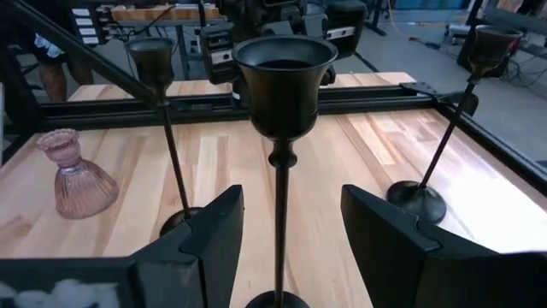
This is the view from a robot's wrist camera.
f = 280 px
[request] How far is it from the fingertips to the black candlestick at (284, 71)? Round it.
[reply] Approximately 5 cm.
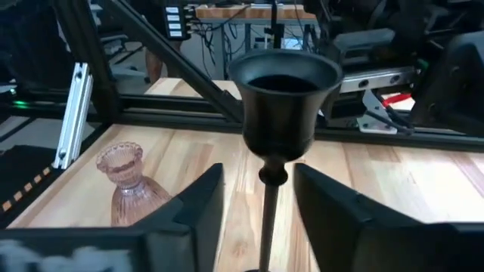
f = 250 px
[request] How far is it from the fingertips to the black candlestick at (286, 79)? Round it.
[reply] Approximately 5 cm.
